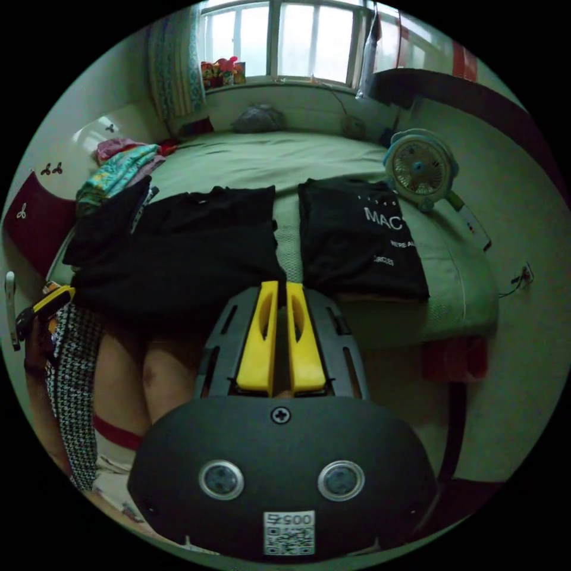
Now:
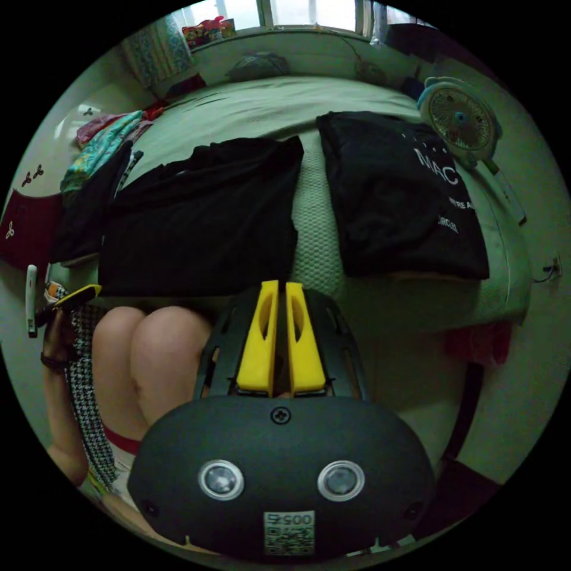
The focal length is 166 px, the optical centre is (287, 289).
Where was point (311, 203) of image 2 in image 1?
[287, 251]
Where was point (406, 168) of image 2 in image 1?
[353, 224]
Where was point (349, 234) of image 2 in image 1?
[308, 271]
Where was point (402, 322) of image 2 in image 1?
[356, 335]
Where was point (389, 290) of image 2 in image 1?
[340, 309]
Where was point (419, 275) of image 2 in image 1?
[358, 295]
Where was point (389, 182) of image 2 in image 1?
[338, 236]
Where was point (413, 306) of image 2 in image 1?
[362, 321]
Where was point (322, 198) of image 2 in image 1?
[295, 248]
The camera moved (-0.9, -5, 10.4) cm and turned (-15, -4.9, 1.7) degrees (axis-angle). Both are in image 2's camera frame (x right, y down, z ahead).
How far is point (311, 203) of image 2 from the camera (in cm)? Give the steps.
In image 1: (287, 251)
Lens distortion: too large to triangulate
Estimated depth ≈ 24.0 cm
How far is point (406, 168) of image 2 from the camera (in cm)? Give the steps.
In image 1: (353, 224)
Lens distortion: too large to triangulate
Estimated depth ≈ 16.9 cm
